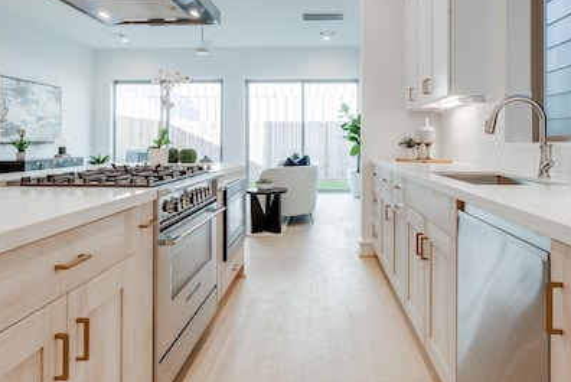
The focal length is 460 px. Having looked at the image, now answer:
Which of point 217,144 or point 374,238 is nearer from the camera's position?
point 374,238

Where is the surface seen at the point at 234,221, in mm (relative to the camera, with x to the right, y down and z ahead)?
(-339, 197, 3199)

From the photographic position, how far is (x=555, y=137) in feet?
7.23

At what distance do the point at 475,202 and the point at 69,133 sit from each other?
28.1 ft

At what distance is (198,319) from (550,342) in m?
1.67

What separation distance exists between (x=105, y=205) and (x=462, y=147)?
2838 mm

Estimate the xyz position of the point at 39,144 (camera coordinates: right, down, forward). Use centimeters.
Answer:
(-396, -77, 777)

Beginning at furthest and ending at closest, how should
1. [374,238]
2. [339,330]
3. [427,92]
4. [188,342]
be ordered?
1. [374,238]
2. [427,92]
3. [339,330]
4. [188,342]

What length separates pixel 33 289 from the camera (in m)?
1.01

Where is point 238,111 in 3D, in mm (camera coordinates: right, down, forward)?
(-896, -1566, 9010)

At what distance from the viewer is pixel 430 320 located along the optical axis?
6.49 ft

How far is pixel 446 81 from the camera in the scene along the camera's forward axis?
273cm

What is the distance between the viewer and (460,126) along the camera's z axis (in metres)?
3.45

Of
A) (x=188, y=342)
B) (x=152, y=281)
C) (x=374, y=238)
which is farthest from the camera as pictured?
(x=374, y=238)

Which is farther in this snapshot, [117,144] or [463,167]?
[117,144]

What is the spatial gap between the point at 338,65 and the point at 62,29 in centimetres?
482

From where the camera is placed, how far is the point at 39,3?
6.30 meters

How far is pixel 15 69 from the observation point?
7.06 metres

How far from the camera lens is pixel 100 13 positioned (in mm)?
2387

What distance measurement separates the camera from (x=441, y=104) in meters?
3.42

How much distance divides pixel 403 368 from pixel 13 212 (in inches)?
68.1

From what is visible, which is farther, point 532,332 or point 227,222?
point 227,222

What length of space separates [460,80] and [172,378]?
2167 mm
